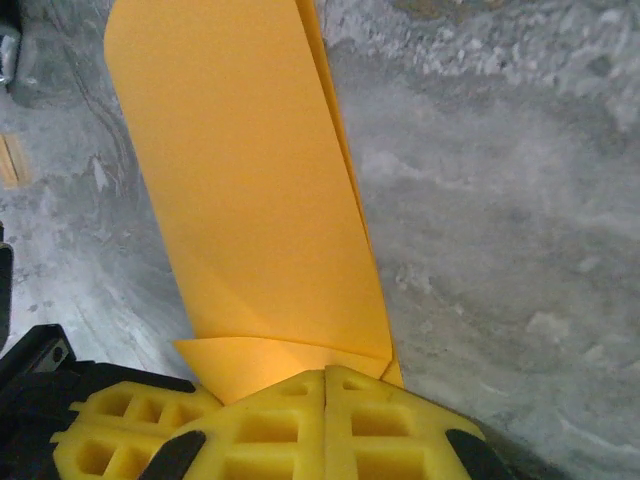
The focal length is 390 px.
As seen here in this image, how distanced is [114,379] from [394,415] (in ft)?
0.38

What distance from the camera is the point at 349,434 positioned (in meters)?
0.06

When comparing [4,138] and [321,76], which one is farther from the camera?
[4,138]

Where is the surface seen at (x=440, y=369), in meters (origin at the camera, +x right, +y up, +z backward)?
(0.022, -0.023, -0.070)

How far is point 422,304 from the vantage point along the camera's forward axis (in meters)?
0.07

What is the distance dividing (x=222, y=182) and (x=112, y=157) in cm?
10.2

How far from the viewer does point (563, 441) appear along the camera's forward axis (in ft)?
0.19

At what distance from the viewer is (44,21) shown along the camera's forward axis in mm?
210

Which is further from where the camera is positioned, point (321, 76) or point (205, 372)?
point (205, 372)

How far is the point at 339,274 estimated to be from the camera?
8.3 cm

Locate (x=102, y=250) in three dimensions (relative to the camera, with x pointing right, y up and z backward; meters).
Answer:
(-0.134, -0.006, -0.238)

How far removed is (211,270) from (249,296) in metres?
0.02

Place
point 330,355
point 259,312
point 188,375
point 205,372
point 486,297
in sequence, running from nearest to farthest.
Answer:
point 486,297, point 330,355, point 259,312, point 205,372, point 188,375

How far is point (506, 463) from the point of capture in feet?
0.21

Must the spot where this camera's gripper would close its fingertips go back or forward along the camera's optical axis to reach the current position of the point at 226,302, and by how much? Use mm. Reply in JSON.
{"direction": "forward", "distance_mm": 32}

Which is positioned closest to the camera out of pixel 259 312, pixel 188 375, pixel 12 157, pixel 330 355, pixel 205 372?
pixel 330 355

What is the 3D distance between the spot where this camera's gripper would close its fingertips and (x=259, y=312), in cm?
3.0

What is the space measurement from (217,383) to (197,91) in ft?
0.33

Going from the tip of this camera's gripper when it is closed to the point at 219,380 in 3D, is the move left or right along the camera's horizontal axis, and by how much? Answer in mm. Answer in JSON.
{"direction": "left", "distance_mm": 38}

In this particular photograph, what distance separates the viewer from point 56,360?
0.536ft

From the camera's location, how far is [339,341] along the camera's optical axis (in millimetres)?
89

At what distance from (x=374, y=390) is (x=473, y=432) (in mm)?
21

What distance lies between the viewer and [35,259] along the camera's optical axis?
0.55m

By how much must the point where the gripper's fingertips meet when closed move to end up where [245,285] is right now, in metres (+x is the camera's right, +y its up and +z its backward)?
(-0.023, 0.022, -0.020)

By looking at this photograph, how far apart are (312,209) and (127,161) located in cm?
11.8

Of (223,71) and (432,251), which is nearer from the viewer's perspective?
(432,251)

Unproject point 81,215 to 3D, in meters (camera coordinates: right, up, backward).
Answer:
(-0.159, 0.017, -0.257)
